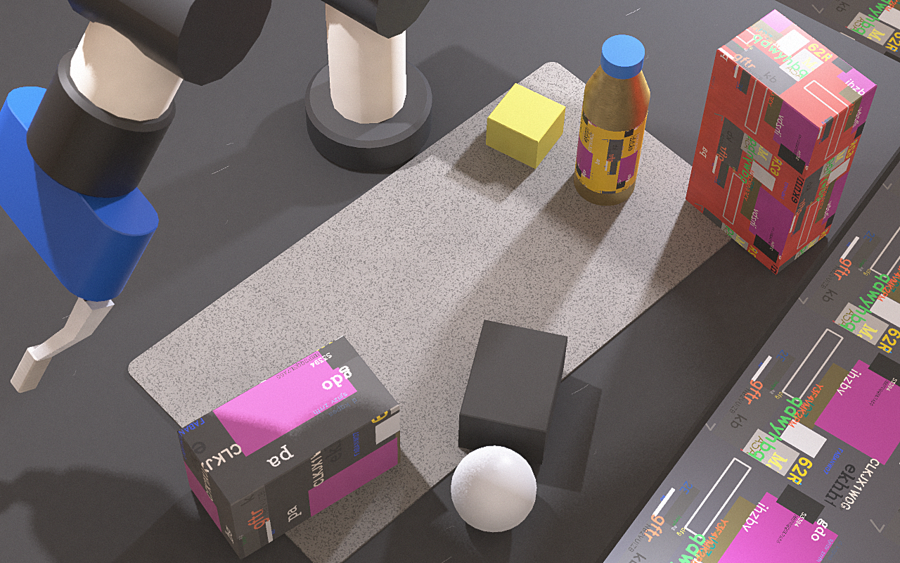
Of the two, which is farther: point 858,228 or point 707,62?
point 858,228

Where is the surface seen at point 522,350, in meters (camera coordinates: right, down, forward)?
(0.049, 0.047, 1.176)

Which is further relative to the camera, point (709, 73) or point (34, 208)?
point (709, 73)

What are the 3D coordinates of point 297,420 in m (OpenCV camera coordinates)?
(-0.099, 0.089, 1.105)

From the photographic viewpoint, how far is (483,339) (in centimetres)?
118.1

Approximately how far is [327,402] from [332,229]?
0.212m

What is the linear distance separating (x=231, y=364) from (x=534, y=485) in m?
0.242

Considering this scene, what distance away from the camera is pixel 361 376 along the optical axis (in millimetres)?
1125

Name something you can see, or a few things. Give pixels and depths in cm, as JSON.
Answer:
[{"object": "box", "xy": [512, 390], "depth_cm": 115.8}]

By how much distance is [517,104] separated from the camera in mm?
1319

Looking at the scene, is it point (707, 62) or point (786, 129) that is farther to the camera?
point (707, 62)

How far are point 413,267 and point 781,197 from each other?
0.893ft

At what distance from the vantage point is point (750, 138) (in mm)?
1200

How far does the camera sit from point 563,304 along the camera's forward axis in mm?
1254

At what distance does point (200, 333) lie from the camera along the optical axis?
1.234 m

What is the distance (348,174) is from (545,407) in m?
0.279

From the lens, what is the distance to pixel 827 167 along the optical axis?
1.195 metres

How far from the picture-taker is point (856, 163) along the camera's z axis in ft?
4.384
